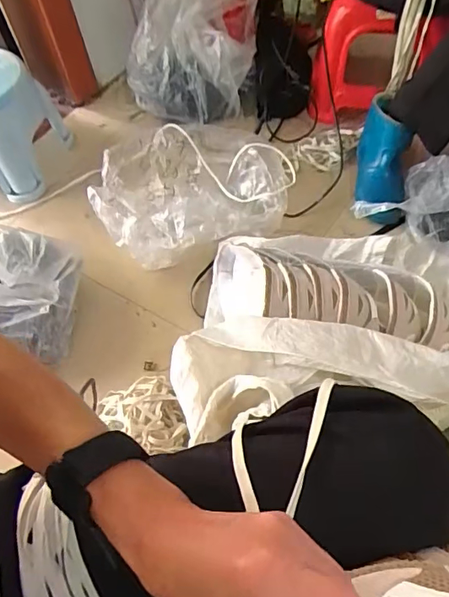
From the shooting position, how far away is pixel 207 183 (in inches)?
42.26

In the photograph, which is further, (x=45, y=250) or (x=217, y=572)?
(x=45, y=250)

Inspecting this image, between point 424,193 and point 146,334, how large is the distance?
602 mm

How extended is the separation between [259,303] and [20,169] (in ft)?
2.039

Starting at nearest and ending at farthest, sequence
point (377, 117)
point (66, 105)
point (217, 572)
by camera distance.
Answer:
point (217, 572) → point (377, 117) → point (66, 105)

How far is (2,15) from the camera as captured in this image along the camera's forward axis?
1.210 m

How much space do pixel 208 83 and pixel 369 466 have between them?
107.0 cm

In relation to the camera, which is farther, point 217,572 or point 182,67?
point 182,67

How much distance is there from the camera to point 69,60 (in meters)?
1.271

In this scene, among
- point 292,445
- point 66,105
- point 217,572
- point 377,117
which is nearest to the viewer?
point 217,572

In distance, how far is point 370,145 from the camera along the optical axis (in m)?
1.033

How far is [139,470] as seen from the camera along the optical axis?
27.5 centimetres

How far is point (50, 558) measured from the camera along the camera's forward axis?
12.85 inches

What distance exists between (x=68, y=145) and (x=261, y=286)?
0.669 m

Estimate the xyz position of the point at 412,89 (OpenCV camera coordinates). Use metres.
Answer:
(0.352, -0.383, 0.951)

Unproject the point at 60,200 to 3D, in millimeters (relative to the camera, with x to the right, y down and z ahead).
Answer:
(-359, -209, 1119)

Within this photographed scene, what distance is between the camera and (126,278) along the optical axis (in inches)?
38.42

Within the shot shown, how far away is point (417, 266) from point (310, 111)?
0.517 metres

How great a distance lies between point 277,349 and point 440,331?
0.983 feet

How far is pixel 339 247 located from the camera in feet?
2.992

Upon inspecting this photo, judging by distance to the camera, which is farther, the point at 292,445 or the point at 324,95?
the point at 324,95

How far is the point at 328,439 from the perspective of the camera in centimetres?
30.5

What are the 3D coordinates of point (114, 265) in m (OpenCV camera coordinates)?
(-0.217, -0.061, 0.988)
